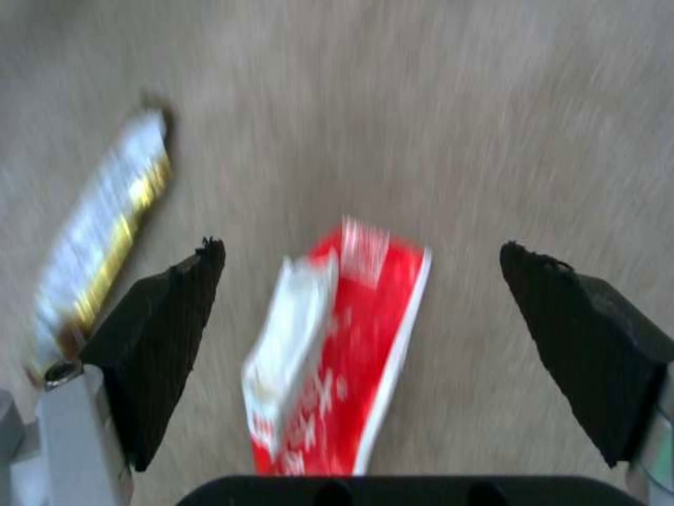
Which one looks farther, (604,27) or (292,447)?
(604,27)

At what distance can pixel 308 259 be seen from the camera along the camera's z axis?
0.886ft

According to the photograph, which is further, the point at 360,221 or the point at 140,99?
the point at 140,99

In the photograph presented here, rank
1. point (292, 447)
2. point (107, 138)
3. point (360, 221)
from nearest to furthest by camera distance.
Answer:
1. point (292, 447)
2. point (360, 221)
3. point (107, 138)

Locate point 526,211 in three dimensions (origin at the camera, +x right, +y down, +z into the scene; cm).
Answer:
(14.1, -2.5, 25.7)

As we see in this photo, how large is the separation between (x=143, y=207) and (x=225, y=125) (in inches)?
3.48

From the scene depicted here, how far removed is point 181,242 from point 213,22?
6.69 inches

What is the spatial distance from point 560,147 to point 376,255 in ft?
0.51

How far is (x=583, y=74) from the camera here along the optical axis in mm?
271

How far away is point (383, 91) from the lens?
0.965ft

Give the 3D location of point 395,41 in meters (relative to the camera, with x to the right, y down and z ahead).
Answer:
(0.051, -0.142, 0.302)

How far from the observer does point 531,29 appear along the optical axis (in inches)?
11.22

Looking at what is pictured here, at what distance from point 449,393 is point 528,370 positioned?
0.06m

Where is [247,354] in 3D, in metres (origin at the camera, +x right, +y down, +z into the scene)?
(-0.071, 0.057, 0.268)

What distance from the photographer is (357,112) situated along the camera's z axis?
0.29 meters

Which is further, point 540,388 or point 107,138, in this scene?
point 107,138

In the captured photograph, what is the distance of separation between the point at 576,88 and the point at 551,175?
0.06 m

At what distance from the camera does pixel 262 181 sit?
29.5 centimetres

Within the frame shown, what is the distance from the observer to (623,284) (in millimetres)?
238

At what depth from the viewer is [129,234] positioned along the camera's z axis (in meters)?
0.28

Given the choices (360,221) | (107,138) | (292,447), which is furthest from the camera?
(107,138)

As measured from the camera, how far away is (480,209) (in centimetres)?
26.2

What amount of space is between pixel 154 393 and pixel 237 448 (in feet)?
0.65
